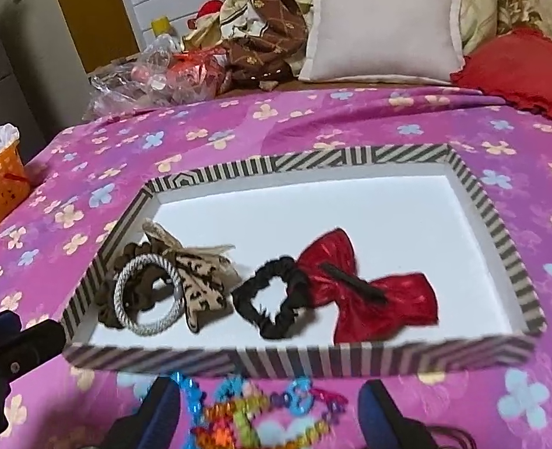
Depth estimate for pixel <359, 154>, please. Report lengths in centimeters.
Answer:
34.3 cm
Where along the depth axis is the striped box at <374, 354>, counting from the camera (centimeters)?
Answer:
16.8 cm
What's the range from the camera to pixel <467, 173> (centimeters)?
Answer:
27.9 cm
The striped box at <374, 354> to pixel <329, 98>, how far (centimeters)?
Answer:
49.6 cm
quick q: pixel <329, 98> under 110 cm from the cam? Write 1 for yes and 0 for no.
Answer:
1
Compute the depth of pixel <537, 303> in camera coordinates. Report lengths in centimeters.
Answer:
15.8 cm
